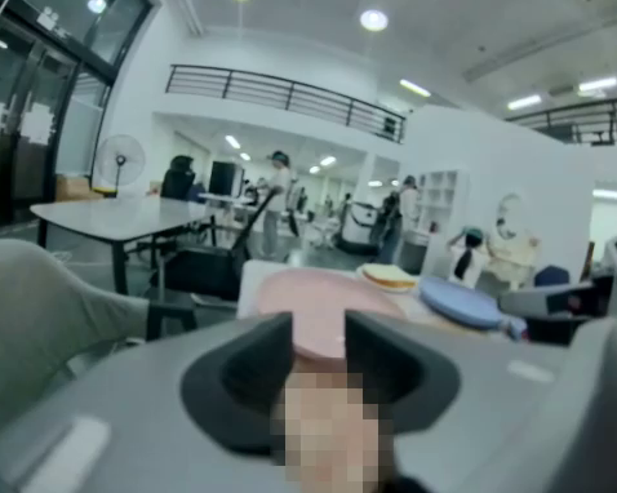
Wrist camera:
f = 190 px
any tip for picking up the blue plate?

grip it by the rim, keep it level

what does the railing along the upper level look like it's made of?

dark painted metal

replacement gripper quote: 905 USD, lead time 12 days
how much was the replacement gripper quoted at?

The replacement gripper was quoted at 905 USD.

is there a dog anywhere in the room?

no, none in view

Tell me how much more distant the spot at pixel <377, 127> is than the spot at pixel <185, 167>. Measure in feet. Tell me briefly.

8 ft.

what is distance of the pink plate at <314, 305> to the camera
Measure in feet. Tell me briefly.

Somewhere near 1 ft.

